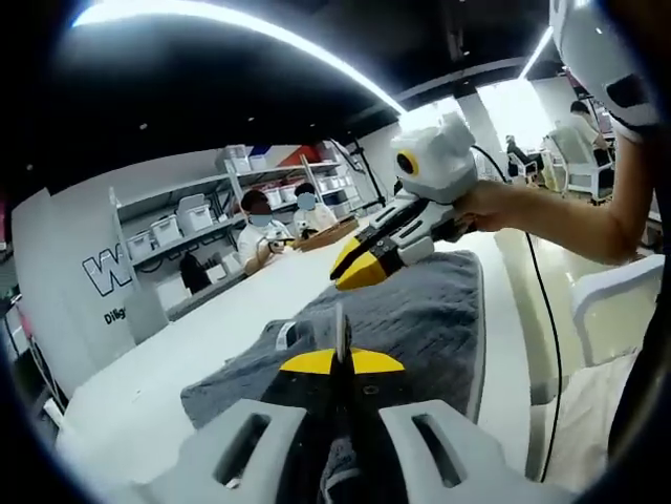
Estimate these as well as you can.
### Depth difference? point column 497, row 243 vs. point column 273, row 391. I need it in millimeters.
186

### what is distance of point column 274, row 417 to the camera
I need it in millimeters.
51

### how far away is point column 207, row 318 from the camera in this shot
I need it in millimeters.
541

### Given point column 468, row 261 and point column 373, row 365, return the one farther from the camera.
point column 468, row 261

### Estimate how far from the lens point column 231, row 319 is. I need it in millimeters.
448

